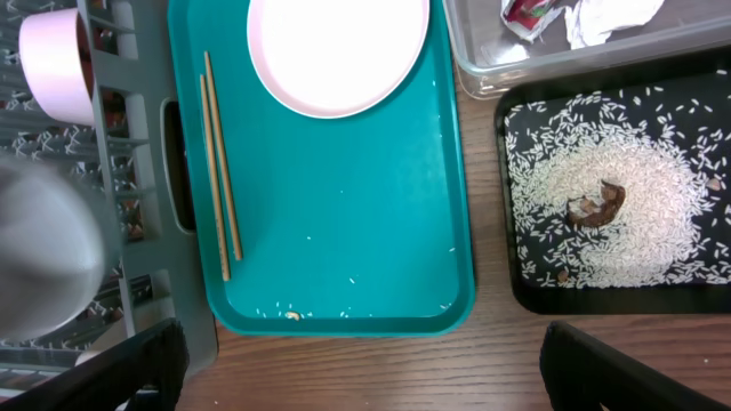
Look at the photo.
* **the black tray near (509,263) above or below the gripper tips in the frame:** Above
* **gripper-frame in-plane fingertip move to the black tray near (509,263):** 13.3 cm right / 11.8 cm down
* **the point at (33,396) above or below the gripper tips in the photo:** Below
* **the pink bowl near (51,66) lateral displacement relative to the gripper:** 28.5 cm left
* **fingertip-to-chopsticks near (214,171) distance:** 37.9 cm
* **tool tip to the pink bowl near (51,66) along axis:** 28.3 cm
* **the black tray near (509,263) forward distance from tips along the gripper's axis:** 21.3 cm
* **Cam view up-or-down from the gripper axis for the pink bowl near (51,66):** Up
